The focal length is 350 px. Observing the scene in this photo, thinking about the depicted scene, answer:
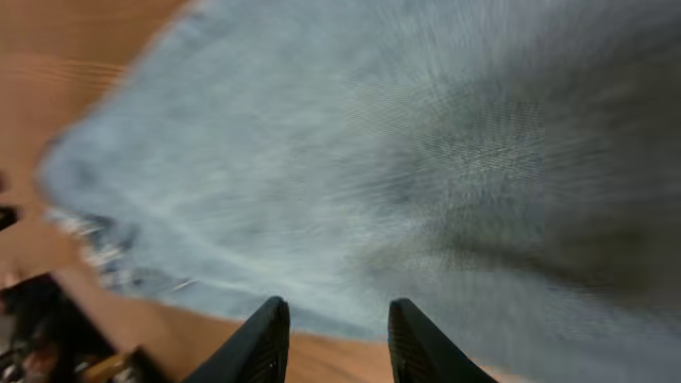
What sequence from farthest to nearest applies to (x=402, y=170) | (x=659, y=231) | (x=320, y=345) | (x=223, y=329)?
(x=223, y=329), (x=320, y=345), (x=402, y=170), (x=659, y=231)

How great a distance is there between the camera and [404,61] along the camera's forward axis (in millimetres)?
148

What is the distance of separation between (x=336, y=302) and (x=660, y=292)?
14.4cm

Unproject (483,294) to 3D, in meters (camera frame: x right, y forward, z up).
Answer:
(0.064, 0.150, -0.045)

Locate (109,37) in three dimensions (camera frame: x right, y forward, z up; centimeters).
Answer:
(-20.0, 30.0, 13.4)

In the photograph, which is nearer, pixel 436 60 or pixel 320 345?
pixel 436 60

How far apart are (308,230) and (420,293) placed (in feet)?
0.241

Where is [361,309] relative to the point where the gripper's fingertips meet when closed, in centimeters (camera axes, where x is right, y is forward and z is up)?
(1.4, 9.9, -3.2)

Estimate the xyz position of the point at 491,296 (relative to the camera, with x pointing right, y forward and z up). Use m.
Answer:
(0.066, 0.148, -0.046)

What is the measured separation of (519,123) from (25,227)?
87.4cm

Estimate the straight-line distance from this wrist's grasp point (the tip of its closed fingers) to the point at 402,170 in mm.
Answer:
84

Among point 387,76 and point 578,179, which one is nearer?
point 578,179

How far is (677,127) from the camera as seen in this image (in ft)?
0.336

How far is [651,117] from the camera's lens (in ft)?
0.345

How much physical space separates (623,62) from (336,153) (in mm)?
118

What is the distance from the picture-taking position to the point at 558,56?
0.116 meters

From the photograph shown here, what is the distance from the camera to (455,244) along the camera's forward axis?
5.99 inches

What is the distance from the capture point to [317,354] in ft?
0.741

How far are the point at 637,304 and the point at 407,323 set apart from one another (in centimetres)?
9.9

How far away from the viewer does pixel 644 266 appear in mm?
114

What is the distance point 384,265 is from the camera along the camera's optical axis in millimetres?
177

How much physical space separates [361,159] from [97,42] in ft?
0.982

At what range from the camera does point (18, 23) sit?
16.96 inches

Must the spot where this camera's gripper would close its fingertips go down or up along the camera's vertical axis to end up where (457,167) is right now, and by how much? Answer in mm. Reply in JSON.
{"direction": "up", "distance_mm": 44}

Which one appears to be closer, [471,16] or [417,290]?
[471,16]

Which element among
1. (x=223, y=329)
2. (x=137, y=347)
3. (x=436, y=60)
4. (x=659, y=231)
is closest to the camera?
(x=659, y=231)

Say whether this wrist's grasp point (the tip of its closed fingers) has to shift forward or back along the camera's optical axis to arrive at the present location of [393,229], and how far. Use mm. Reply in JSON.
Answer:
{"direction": "forward", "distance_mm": 75}
